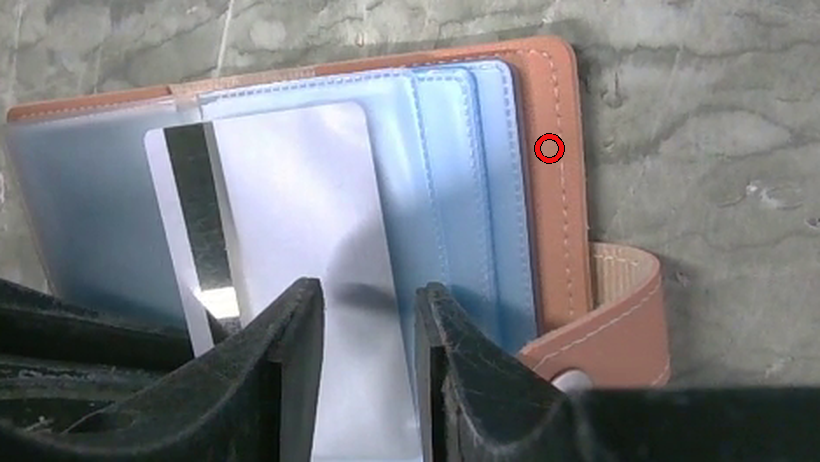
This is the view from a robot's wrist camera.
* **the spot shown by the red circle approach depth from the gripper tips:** 1.0 cm
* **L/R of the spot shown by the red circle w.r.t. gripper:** right
